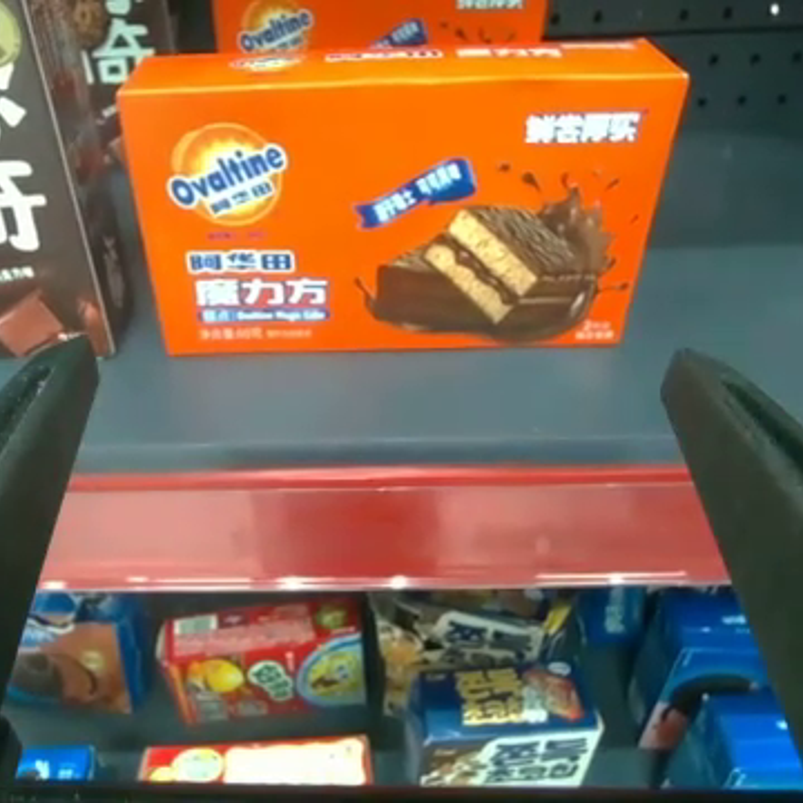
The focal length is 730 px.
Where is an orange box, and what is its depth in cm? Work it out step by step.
Position in the image: (398, 197)
Edge pixels: (140, 209), (659, 191)
Apparent span = √((659 − 140)² + (209 − 191)²) = 519 px
Actual span ≈ 17.3 cm
Depth = focal length × actual span / apparent span = 730 × 17.3 / 519 = 24.3 cm
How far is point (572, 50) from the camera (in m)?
0.229
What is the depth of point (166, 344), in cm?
28.7
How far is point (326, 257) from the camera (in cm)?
25.8
